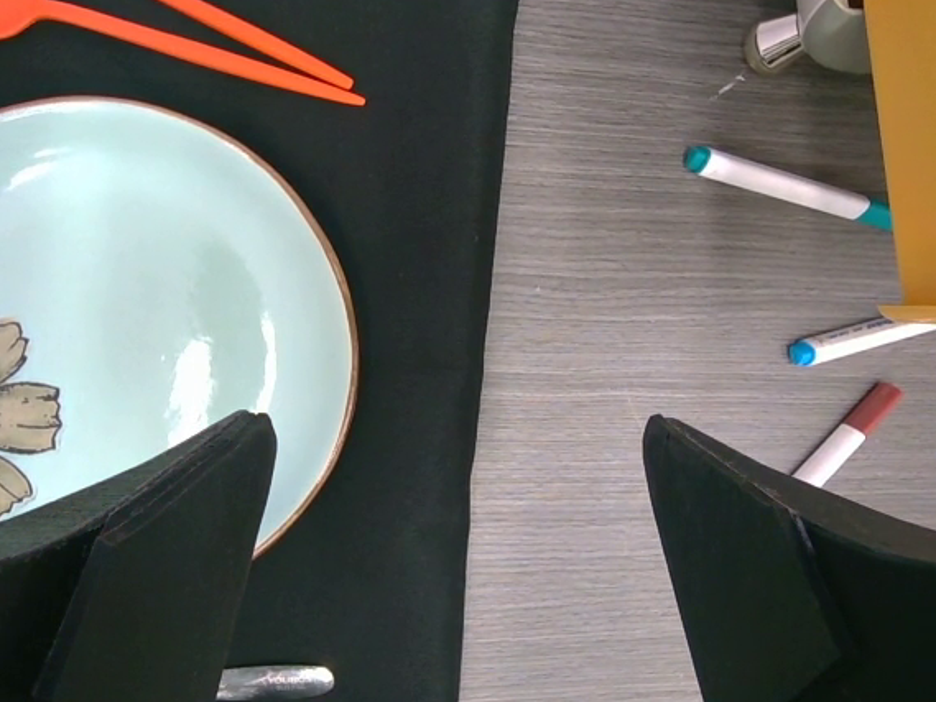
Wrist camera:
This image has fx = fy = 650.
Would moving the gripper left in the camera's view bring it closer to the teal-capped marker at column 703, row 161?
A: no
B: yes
A
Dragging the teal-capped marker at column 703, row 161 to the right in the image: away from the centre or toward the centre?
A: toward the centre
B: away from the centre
B
